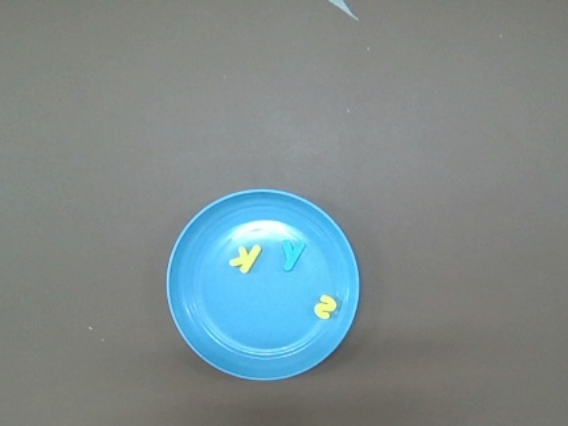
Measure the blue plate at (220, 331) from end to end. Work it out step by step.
Real size ≈ 19.9 cm
Edge pixels: (166, 285), (359, 285)
Apparent size = 359 − 166 = 193 px
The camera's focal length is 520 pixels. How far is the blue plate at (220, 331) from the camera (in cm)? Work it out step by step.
Depth = focal length × real size ÷ apparent size = 520 × 19.9 ÷ 193 = 53.6 cm
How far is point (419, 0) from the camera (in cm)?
51.8
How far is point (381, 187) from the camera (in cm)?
53.8
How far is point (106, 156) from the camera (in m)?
0.537
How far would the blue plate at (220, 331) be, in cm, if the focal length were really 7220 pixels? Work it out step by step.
Depth = focal length × real size ÷ apparent size = 7220 × 19.9 ÷ 193 = 744.4 cm
